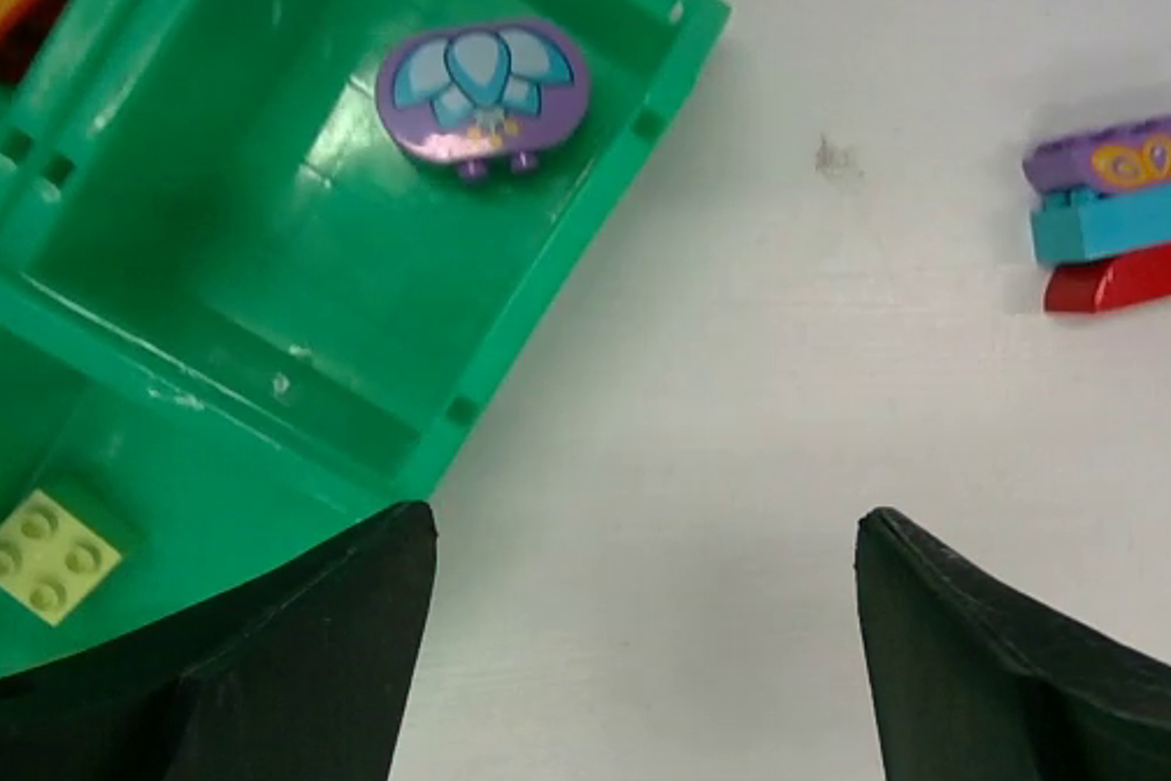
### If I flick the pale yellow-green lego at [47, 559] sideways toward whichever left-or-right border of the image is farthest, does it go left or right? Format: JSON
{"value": "right"}

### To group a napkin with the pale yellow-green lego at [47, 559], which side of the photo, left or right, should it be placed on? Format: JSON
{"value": "left"}

